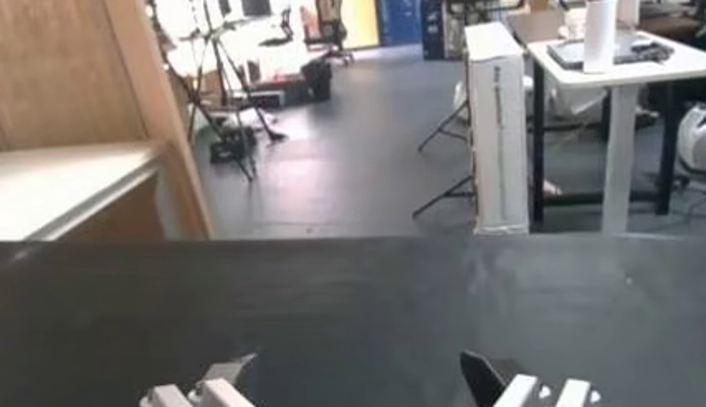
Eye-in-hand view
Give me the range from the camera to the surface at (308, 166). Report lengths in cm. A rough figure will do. 361 cm from the camera.
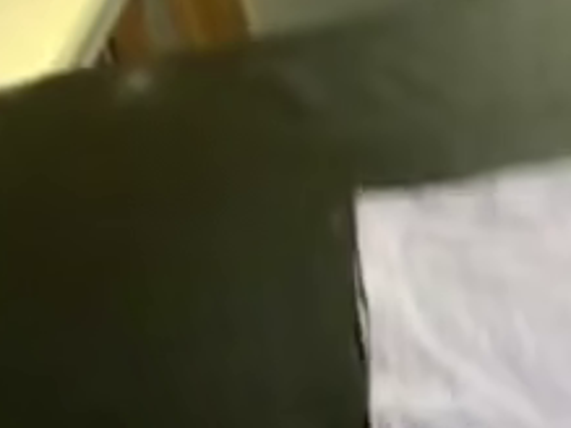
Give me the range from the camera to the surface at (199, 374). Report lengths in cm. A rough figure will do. 39 cm from the camera.
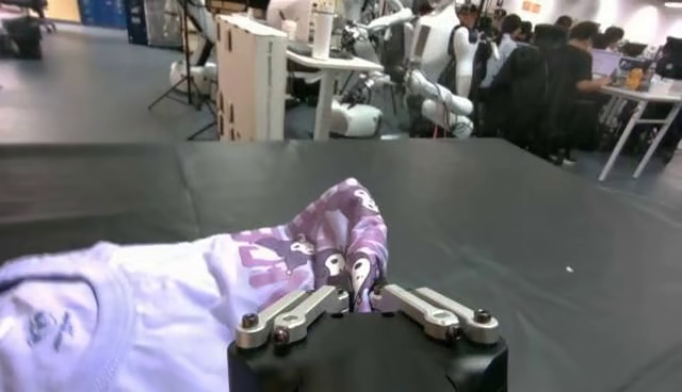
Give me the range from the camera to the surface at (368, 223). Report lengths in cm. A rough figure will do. 26 cm from the camera.
